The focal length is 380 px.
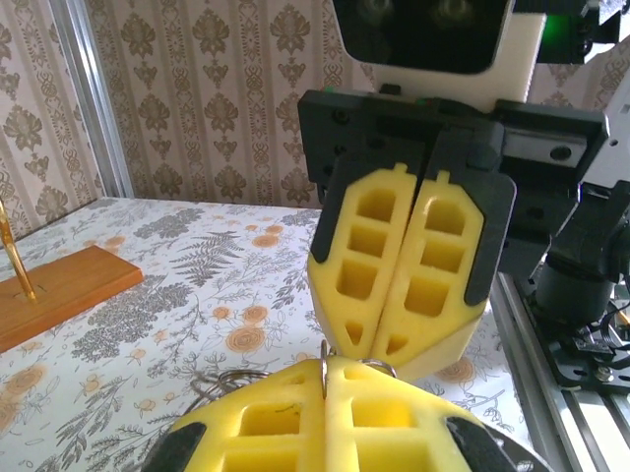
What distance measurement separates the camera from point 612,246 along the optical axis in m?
0.322

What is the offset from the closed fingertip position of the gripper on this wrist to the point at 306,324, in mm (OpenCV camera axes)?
(-14, 61, 318)

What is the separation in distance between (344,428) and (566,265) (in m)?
0.383

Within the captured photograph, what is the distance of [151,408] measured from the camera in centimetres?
31.9

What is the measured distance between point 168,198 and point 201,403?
59.1 centimetres

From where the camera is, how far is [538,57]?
202 mm

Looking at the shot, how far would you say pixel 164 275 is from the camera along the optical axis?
50.5 centimetres

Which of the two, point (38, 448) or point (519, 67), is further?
point (38, 448)

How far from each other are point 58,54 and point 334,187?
785mm

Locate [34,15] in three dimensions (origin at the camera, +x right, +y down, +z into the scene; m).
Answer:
(-0.467, -0.365, 0.627)

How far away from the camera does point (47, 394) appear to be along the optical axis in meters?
0.335

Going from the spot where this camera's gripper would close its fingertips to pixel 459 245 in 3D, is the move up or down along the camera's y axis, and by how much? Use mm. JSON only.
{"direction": "up", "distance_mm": 32}

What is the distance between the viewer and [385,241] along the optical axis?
0.368 feet

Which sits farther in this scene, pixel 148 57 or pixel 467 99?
pixel 148 57

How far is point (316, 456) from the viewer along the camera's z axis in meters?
0.056

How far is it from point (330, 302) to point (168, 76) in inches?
28.49

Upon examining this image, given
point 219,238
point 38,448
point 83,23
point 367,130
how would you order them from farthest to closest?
1. point 83,23
2. point 219,238
3. point 38,448
4. point 367,130

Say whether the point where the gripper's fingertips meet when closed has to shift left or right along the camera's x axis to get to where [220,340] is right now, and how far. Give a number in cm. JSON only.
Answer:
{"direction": "left", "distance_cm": 10.2}

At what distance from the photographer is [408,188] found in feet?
0.380

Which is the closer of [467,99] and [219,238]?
[467,99]

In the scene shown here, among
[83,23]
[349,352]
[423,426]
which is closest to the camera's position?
[423,426]

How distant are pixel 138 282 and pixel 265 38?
1.434 ft

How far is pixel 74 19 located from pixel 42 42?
69 mm

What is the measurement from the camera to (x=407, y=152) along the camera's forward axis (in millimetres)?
124

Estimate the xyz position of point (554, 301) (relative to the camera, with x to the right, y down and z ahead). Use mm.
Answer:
(236, 65, 380)

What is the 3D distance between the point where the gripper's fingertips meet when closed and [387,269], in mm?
34

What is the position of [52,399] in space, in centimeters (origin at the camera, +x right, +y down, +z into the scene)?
(-23.1, 14.2, 33.0)
